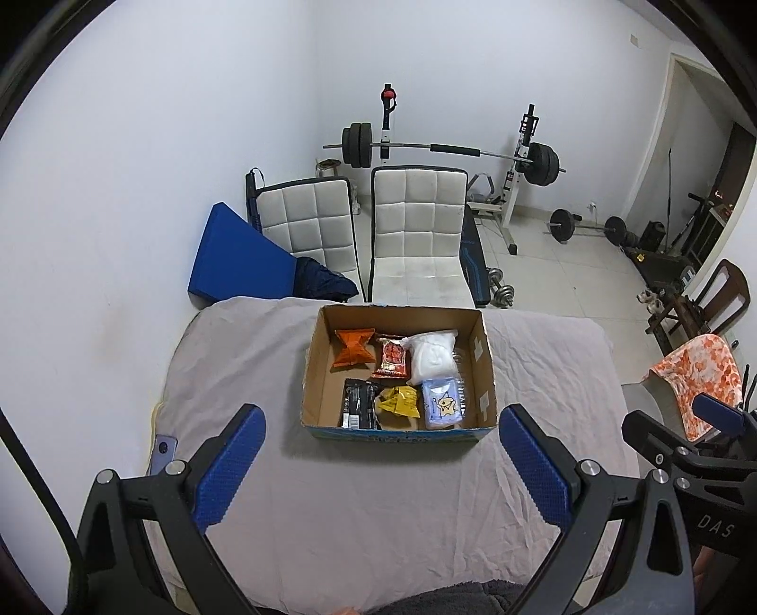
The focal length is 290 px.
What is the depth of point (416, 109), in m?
1.637
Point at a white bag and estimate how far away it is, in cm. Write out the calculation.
Position in the image: (432, 355)
Endpoints: (428, 332), (437, 377)
Size in pixels = √((437 - 428)² + (377 - 332)²) = 46 px
Actual size ≈ 9.6 cm
Distance from the camera = focal length × actual size / size in pixels = 290 × 9.6 / 46 = 60.5 cm
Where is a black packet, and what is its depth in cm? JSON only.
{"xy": [359, 404], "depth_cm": 54.8}
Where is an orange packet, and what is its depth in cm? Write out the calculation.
Position in the image: (354, 347)
Endpoints: (352, 329), (353, 366)
Size in pixels = √((353 - 352)² + (366 - 329)²) = 37 px
Actual size ≈ 7.7 cm
Distance from the camera = focal length × actual size / size in pixels = 290 × 7.7 / 37 = 60.4 cm
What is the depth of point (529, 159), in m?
1.603
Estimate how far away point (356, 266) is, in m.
1.229
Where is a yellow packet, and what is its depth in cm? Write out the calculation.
Position in the image: (400, 402)
Endpoints: (396, 416), (401, 386)
Size in pixels = √((401 - 396)² + (416 - 386)²) = 30 px
Actual size ≈ 5.8 cm
Distance from the camera = focal length × actual size / size in pixels = 290 × 5.8 / 30 = 56.1 cm
